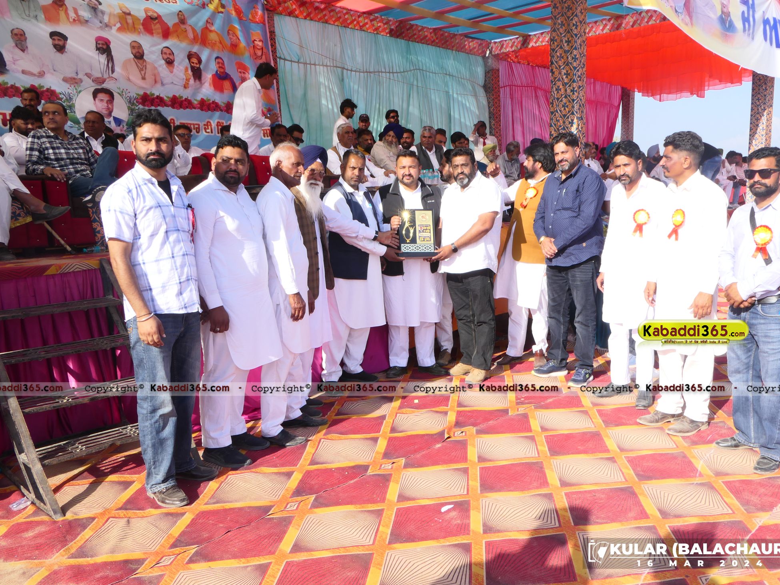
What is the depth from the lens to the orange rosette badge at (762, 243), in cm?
349.5
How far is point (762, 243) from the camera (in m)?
3.48
